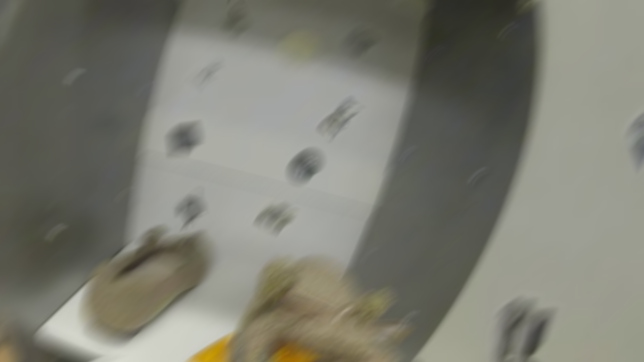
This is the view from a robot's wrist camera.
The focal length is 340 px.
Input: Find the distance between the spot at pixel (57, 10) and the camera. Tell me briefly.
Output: Approximately 15.7 centimeters.
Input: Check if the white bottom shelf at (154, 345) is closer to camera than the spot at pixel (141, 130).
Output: Yes.
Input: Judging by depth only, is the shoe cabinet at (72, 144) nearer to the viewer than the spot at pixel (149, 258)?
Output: Yes.
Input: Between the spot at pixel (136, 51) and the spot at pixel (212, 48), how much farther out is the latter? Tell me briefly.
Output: I'd say 10.2 centimeters.
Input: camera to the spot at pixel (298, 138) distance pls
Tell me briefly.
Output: Estimated at 46.9 centimeters.
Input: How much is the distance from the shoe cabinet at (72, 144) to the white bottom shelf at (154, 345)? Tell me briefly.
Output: Roughly 24.8 centimeters in a straight line.
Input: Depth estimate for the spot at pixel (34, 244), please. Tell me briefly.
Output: It's 20.4 centimeters away.
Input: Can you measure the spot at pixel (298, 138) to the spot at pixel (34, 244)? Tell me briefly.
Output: Just about 36.1 centimeters.
